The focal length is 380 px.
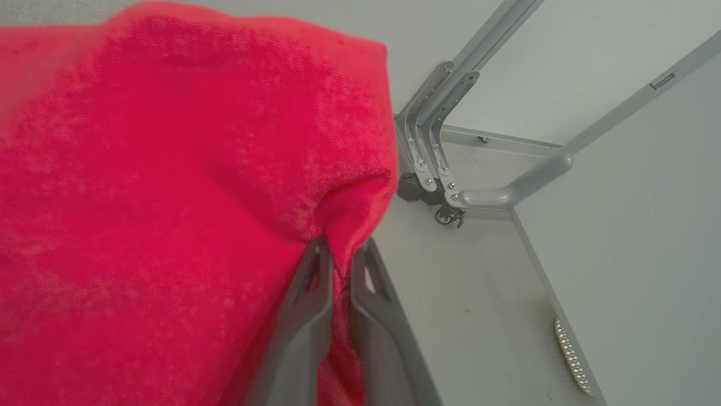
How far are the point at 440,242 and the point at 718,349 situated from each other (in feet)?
1.481

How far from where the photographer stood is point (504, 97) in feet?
3.051

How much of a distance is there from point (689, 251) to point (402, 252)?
44.8 cm

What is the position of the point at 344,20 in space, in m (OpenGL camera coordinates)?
(-0.028, 0.311, -0.642)

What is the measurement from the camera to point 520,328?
78.7 centimetres

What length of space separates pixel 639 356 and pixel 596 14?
0.645 m

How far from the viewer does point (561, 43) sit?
0.821m

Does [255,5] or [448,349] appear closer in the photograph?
[255,5]

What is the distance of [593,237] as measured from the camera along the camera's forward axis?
27.71 inches

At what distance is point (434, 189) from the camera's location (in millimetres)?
805

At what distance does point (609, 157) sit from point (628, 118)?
7.3cm

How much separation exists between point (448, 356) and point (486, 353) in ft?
0.306

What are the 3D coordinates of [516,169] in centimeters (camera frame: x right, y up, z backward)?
(43.1, 9.4, -107.3)

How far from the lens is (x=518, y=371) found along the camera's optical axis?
2.371 ft

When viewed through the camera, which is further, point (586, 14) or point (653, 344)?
point (586, 14)

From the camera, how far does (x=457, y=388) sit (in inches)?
25.24

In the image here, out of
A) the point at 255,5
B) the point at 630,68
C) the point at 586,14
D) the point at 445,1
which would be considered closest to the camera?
the point at 255,5

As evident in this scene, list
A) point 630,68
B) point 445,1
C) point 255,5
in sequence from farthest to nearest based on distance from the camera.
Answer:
1. point 630,68
2. point 445,1
3. point 255,5

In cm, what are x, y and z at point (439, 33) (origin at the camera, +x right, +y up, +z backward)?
(14.9, 32.2, -72.7)

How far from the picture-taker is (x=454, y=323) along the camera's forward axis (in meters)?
0.708

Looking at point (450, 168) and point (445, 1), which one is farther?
point (450, 168)

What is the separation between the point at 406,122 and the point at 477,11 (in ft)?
0.811

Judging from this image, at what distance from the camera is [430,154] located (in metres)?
0.856
